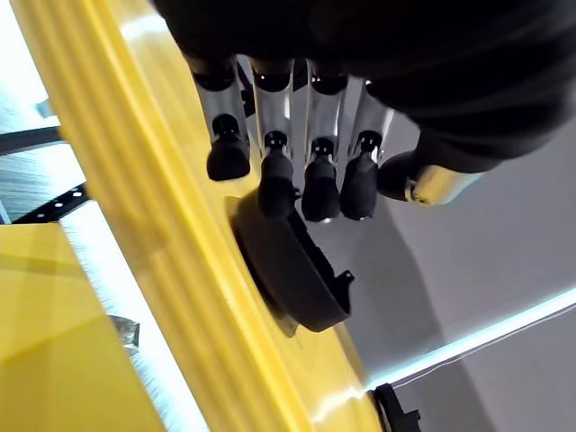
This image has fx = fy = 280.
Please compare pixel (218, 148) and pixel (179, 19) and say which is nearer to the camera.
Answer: Pixel (179, 19)
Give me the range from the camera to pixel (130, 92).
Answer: 17.5 cm
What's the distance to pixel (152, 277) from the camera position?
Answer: 17.4 cm
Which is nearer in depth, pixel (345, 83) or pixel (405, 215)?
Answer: Pixel (345, 83)
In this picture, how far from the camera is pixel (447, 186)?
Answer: 8.9 cm
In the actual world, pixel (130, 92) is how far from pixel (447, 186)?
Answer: 19.0 cm
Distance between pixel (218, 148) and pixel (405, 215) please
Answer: 78.5 cm
